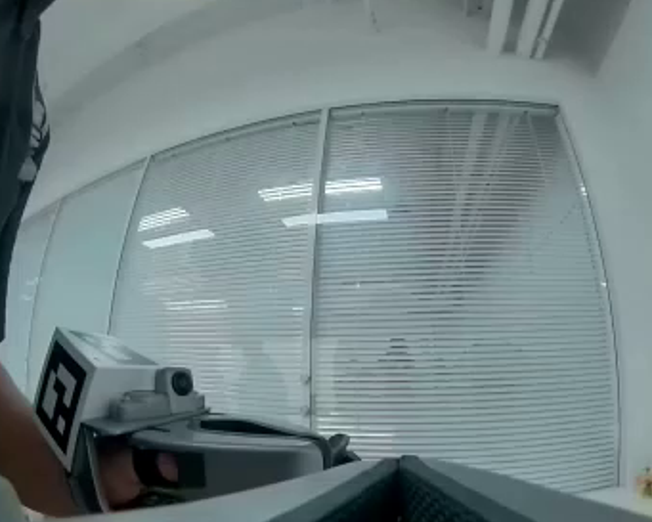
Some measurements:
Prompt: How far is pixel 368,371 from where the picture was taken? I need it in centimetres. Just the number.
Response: 93.4

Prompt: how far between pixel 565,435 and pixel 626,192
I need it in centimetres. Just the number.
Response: 106.3

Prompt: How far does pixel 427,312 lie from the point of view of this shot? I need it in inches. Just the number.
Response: 37.3

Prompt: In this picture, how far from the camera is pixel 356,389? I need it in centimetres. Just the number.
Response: 92.3

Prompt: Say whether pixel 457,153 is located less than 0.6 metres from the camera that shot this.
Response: No

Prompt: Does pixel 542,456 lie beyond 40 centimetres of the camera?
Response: Yes

